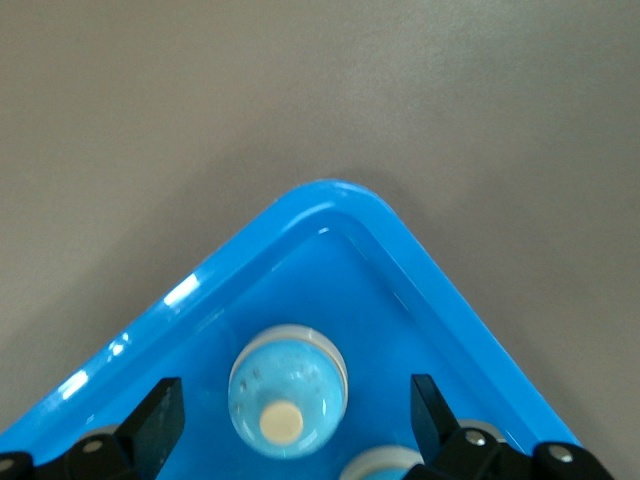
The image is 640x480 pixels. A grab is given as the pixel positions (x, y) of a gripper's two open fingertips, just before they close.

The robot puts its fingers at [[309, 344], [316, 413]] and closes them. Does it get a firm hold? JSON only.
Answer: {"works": false, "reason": "too_narrow"}

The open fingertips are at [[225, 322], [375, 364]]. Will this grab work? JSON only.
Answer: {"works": false, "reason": "slips"}

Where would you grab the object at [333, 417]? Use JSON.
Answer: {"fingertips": [[216, 359], [365, 400]]}

